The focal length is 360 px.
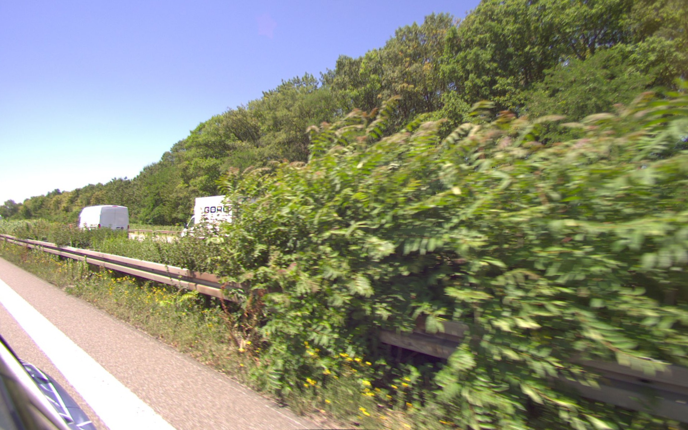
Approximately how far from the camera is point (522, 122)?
8.21ft

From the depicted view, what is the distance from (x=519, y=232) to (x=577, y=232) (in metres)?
0.32

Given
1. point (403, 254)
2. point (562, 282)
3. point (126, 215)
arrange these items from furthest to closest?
point (126, 215), point (403, 254), point (562, 282)

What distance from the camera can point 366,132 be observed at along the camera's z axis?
3455 mm

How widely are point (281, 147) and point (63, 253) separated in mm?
38536

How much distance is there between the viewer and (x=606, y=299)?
6.19 ft

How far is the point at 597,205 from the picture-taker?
202cm

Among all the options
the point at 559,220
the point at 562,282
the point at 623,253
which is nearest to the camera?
the point at 623,253

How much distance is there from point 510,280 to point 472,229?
0.63 metres

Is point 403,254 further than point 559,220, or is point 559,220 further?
point 403,254

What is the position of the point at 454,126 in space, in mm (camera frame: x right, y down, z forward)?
(1129, -828, 3489)

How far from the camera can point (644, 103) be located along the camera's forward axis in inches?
84.2

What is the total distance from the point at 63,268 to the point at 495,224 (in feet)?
38.7

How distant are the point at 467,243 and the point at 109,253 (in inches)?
313

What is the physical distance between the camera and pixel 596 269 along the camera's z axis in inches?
78.4

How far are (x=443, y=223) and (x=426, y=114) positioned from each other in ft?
4.53

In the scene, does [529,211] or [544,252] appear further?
[544,252]

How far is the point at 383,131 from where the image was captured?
129 inches

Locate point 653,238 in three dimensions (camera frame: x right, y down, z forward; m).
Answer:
(1.56, 0.12, 1.77)

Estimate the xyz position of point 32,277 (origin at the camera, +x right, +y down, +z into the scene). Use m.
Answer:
(-7.86, 1.59, 9.17)

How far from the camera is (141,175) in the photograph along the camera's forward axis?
72.7 meters

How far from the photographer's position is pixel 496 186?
97.9 inches

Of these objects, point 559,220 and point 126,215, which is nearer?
point 559,220
